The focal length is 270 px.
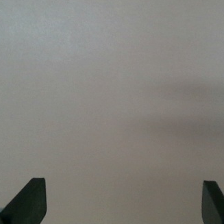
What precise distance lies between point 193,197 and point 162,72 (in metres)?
0.32

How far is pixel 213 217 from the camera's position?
0.12 metres

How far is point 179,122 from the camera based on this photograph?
61.4 centimetres

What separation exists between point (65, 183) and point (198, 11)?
50.5 cm

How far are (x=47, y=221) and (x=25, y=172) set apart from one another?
0.13m

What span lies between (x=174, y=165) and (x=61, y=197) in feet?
0.93

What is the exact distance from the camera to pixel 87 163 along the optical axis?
648 mm

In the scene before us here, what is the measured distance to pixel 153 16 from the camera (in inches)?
22.47

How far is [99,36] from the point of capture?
587 millimetres

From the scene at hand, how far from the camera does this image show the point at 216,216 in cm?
12.0

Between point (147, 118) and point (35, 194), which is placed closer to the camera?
point (35, 194)

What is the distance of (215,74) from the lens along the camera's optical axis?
587mm

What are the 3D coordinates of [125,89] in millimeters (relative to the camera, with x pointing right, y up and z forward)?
(32, 51, 607)

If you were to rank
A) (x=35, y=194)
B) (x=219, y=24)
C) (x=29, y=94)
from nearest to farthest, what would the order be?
(x=35, y=194)
(x=219, y=24)
(x=29, y=94)

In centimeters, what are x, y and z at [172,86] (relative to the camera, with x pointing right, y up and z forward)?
(13.9, 5.8, 59.9)

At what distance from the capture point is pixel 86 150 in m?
0.64

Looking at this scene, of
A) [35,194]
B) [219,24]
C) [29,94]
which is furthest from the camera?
[29,94]

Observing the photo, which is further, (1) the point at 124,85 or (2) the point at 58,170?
(2) the point at 58,170

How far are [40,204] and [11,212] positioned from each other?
3.0 cm

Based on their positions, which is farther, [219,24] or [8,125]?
[8,125]

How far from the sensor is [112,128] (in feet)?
2.06

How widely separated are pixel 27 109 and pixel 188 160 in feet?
1.30

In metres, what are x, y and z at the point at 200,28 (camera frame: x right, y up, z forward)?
(0.198, 0.188, 0.569)
